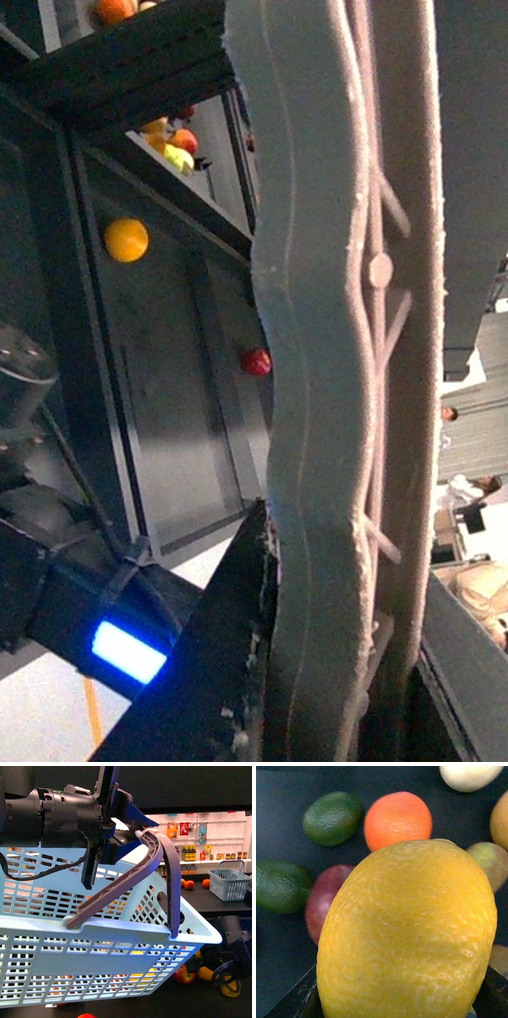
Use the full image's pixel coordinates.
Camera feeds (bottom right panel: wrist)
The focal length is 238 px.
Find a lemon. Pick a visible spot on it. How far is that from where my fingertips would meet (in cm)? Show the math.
Where the fingertips would meet: pixel (396, 965), depth ≈ 10.0 cm
Lemon: pixel (408, 950), depth ≈ 6.6 cm
Forward = object depth - fingertip depth = 6.6 - 10.0 = -3.4 cm
Right of the fingertips ≈ 0.1 cm
Down from the fingertips ≈ -1.2 cm
Straight-line distance = sqrt(forward^2 + right^2 + down^2) = sqrt((-3.4)^2 + 0.1^2 + (-1.2)^2) = 3.6 cm
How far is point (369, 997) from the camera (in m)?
0.066
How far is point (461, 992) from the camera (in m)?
0.068
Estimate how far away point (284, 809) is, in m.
0.349
